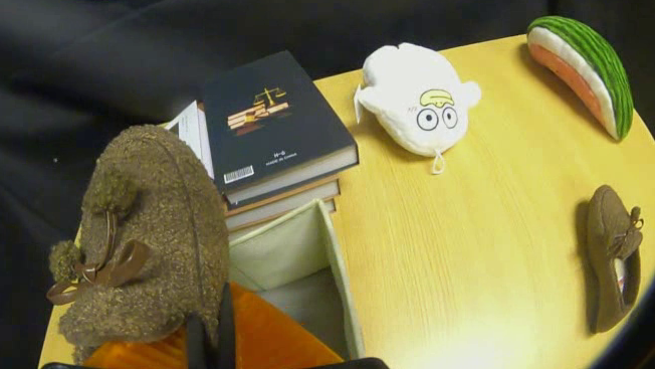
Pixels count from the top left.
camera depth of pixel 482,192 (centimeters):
41.5
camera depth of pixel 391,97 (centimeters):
42.7
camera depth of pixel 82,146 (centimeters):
67.2
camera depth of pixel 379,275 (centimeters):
37.8
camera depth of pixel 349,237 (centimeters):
41.9
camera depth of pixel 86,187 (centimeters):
76.2
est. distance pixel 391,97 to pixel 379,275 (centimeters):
25.7
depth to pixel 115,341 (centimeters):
8.3
